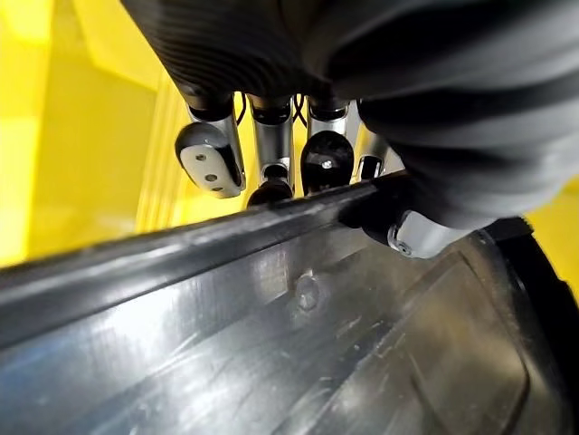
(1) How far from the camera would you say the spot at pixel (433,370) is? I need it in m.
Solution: 0.131
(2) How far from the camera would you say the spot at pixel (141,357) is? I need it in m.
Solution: 0.062
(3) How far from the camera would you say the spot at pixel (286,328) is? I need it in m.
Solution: 0.088
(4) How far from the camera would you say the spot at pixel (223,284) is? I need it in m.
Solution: 0.076
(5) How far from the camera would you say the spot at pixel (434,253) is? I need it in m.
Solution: 0.099
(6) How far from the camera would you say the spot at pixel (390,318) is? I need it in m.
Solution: 0.123
